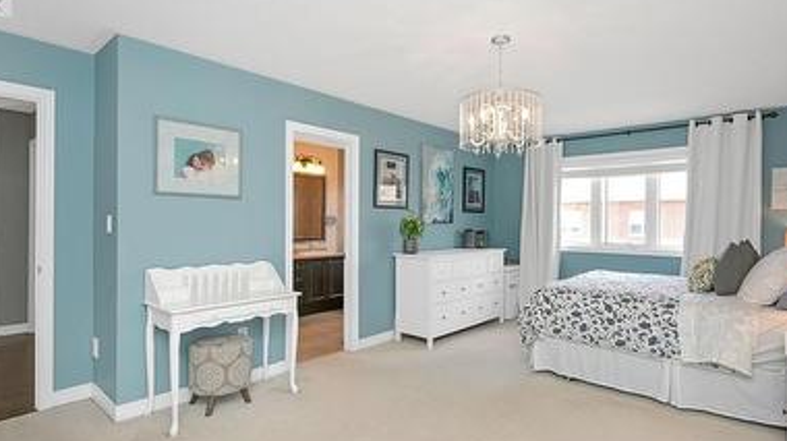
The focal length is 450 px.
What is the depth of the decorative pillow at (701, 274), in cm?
350.6
